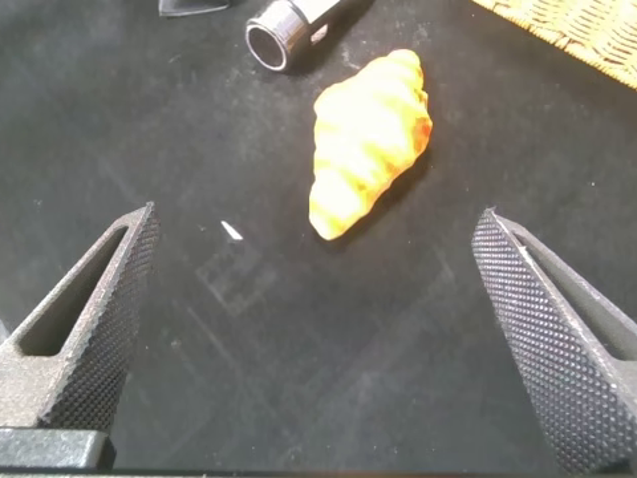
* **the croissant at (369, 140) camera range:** 293 mm.
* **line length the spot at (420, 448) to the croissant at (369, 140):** 200 mm.
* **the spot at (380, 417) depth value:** 280 mm.
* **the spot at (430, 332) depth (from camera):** 291 mm.
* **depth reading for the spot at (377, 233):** 316 mm.
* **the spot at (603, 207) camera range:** 298 mm.
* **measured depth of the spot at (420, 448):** 271 mm.
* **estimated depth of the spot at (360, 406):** 284 mm.
